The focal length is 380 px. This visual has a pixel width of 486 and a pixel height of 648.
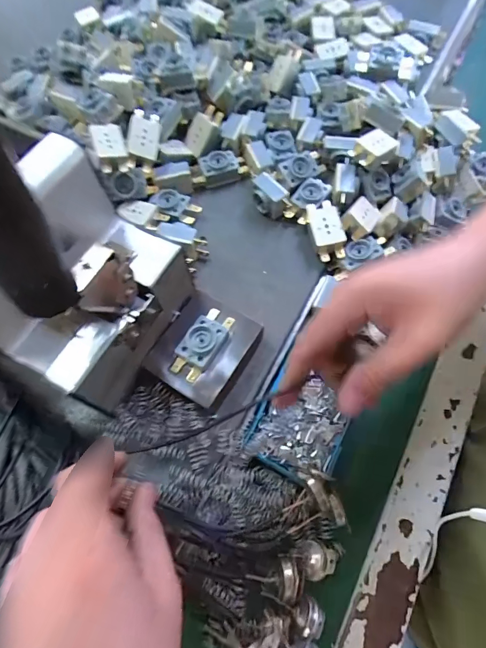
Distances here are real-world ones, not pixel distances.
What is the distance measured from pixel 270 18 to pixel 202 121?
0.196m

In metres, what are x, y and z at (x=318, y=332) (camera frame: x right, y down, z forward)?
(0.043, 0.005, 0.215)

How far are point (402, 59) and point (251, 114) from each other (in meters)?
0.186

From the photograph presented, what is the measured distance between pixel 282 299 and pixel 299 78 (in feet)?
0.863

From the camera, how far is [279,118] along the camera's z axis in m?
0.403

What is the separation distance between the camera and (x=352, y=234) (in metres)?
0.350

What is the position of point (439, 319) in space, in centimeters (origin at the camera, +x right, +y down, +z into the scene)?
(10.4, -0.2, 20.0)

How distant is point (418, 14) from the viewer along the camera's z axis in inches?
26.73

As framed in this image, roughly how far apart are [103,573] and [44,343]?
0.481 feet

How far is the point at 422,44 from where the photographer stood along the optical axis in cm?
45.0

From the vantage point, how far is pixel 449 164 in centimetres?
38.6

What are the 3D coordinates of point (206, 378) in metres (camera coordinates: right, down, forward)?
(-0.028, 0.042, 0.291)

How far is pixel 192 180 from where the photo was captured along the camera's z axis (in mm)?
390

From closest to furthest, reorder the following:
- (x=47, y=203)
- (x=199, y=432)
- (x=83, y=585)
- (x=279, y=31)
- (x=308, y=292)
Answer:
(x=83, y=585) → (x=47, y=203) → (x=199, y=432) → (x=308, y=292) → (x=279, y=31)

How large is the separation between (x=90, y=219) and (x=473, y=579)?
0.379m

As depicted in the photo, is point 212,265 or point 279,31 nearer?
point 212,265

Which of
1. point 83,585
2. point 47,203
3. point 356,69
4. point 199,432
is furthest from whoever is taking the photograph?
point 356,69

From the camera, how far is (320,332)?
0.214 metres

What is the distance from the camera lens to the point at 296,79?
423 millimetres

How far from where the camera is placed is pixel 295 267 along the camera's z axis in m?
0.362

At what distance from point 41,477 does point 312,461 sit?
199 millimetres

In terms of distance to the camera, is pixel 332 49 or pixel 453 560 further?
pixel 332 49

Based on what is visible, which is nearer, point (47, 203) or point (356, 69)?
point (47, 203)
